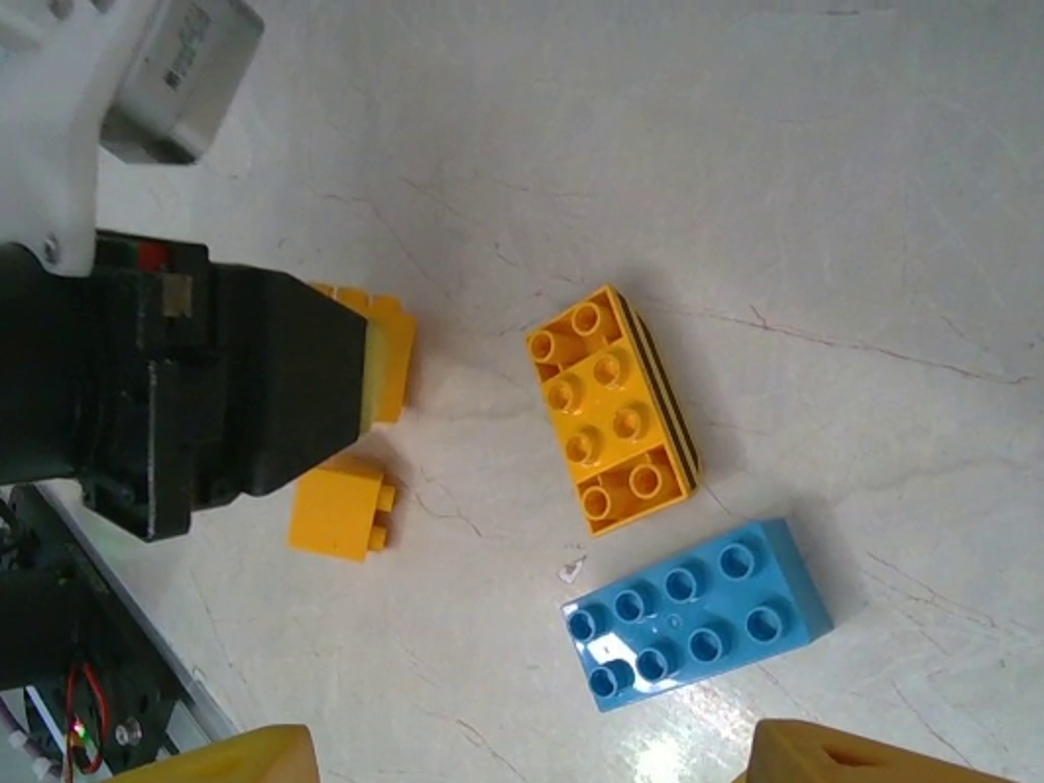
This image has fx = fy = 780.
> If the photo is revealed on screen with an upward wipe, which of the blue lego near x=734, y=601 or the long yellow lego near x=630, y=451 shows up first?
the blue lego
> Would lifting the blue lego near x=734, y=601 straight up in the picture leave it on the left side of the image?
no
